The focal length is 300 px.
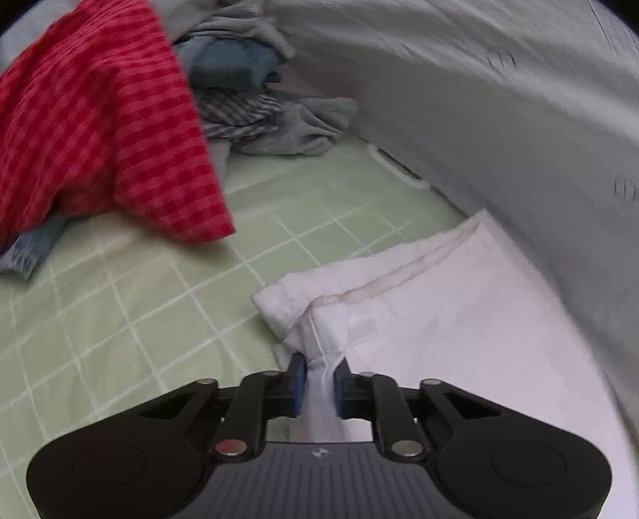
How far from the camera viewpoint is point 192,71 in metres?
0.18

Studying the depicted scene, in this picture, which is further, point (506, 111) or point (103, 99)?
point (506, 111)

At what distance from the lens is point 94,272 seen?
171 millimetres

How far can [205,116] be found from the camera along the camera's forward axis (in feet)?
0.72

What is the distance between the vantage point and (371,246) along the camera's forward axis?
9.82 inches

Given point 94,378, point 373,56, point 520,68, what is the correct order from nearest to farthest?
point 94,378
point 520,68
point 373,56

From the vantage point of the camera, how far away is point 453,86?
0.23 meters

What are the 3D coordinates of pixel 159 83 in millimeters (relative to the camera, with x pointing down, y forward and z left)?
(-142, 151, 111)

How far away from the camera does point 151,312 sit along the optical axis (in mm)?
170

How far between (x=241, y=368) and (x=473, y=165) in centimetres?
29.8

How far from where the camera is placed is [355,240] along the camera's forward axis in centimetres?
24.9

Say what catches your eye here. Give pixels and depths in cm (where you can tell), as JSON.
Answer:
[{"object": "grey wall", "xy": [499, 119], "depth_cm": 21.8}, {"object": "white garment", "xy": [439, 303]}, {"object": "red checked cloth", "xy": [100, 128], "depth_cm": 15.1}, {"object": "green checked bedsheet", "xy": [119, 303], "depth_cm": 16.6}]

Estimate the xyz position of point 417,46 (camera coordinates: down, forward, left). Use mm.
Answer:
(-251, 226, -103)

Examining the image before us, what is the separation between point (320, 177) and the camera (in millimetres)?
289

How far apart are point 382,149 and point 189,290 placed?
29.8 centimetres

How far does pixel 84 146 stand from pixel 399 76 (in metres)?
0.31

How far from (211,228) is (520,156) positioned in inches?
11.22

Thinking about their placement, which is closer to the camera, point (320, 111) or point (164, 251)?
point (164, 251)
